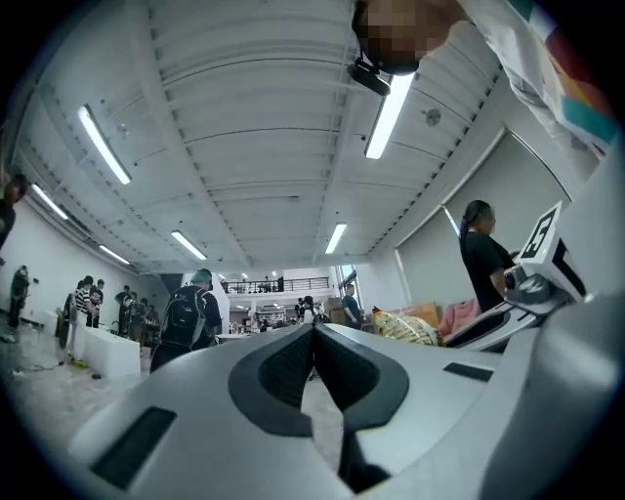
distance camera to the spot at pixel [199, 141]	122.9 centimetres
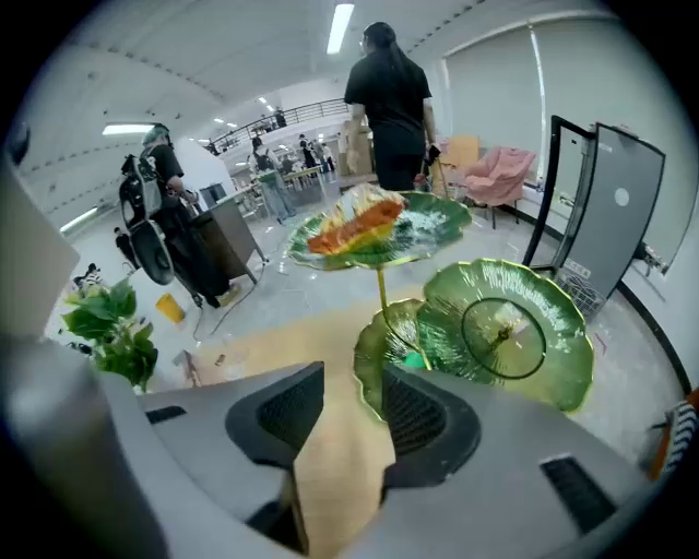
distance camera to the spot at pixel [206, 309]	130.7 centimetres
